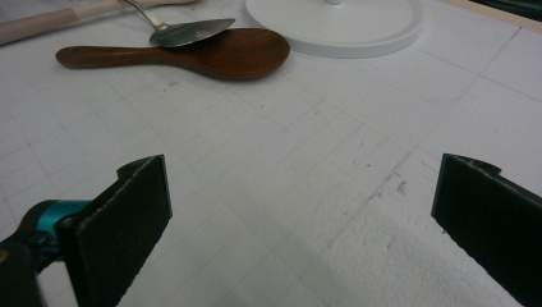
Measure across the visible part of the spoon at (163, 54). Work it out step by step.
True size ≈ 20.8 cm
Edge pixels: (56, 54), (288, 54)
Size in the image = 288 − 56 = 232 px
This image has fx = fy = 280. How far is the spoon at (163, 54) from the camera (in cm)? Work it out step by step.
Distance from the camera = focal length × true size ÷ size in the image = 280 × 20.8 ÷ 232 = 25.1 cm
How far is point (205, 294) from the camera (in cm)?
13.8
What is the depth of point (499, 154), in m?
0.20
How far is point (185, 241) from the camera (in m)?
0.15
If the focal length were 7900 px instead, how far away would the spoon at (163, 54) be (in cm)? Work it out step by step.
Distance from the camera = focal length × true size ÷ size in the image = 7900 × 20.8 ÷ 232 = 708.3 cm
